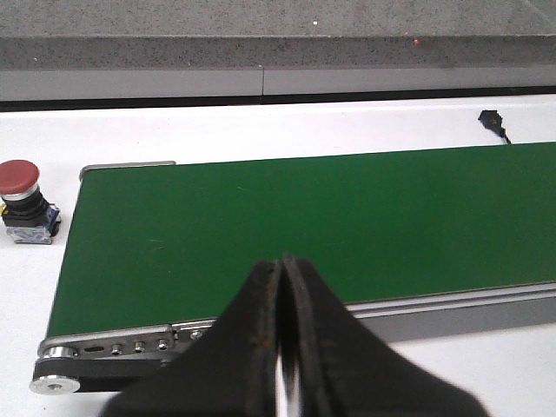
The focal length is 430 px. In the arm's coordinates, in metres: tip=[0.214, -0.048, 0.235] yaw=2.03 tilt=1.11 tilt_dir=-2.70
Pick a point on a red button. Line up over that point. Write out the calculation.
Red button: pixel (18, 173)
Spot straight below the gripper: below the image
Gap right in the image ≈ -0.203 m
Gap up in the image ≈ 0.196 m
Image right, in the arm's axes = (cos(yaw), sin(yaw)) = (cos(2.03), sin(2.03)) = (-0.443, 0.896)
Image up, in the arm's axes = (-sin(yaw), cos(yaw)) = (-0.896, -0.443)
Move = gap right × image right + gap up × image up = -0.203 × (-0.443, 0.896) + 0.196 × (-0.896, -0.443) = (-0.086, -0.269) m
Target = tip + move = (0.214, -0.048) + (-0.086, -0.269) = (0.128, -0.317) m
Distance to move = √((-0.086)² + (-0.269)²) = 0.282 m
Already lined up (within 0.02 m)? 0.282 ≥ 0.02, so no
